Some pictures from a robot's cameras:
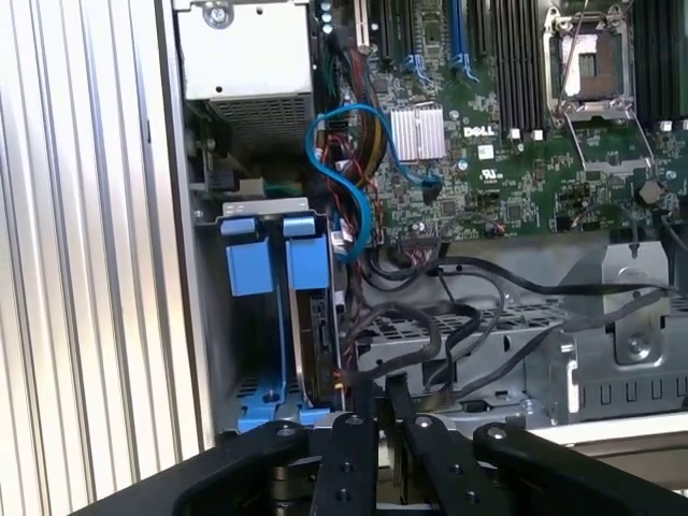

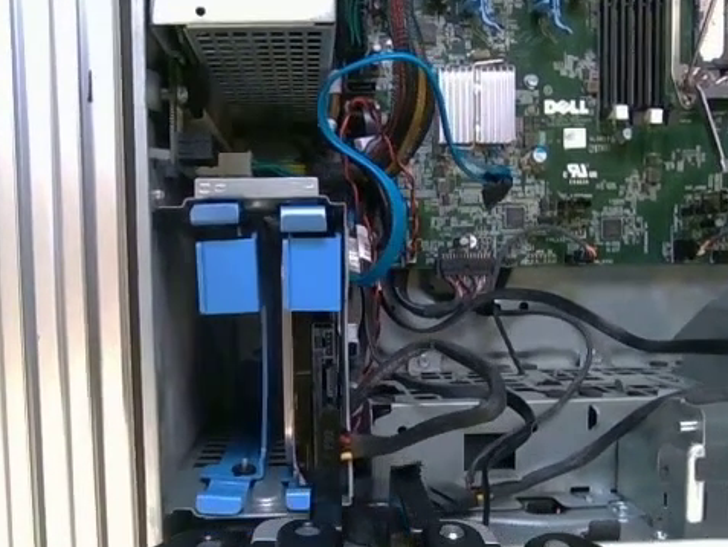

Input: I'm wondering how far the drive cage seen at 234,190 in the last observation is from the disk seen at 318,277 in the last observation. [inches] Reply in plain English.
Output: roughly 1.7 in
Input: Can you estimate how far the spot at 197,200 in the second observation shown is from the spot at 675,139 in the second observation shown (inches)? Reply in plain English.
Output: 11.7 in or so.
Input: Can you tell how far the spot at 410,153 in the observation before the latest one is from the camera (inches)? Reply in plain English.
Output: About 14.0 in from the camera.
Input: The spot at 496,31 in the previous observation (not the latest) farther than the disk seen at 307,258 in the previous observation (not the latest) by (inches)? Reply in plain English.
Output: Close to 5.4 in.
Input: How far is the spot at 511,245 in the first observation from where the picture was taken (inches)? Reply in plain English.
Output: It's 15.2 in away.
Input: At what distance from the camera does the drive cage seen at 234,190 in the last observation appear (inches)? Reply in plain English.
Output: Looks like 8.5 in.
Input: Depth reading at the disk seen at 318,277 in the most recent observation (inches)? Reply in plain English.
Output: The depth is 8.5 in.
